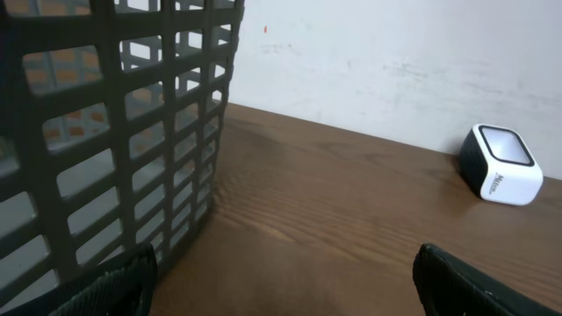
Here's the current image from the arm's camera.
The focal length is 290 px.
Q: Figure out whether the large grey slatted basket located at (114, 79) lies left or right of the hand.
A: left
Q: Does the hand have to go higher or lower in its camera image to point at the large grey slatted basket?
A: up
Q: What forward advance puts the fingertips level with the large grey slatted basket (mm)? Roughly is fine. Number only.
A: 52
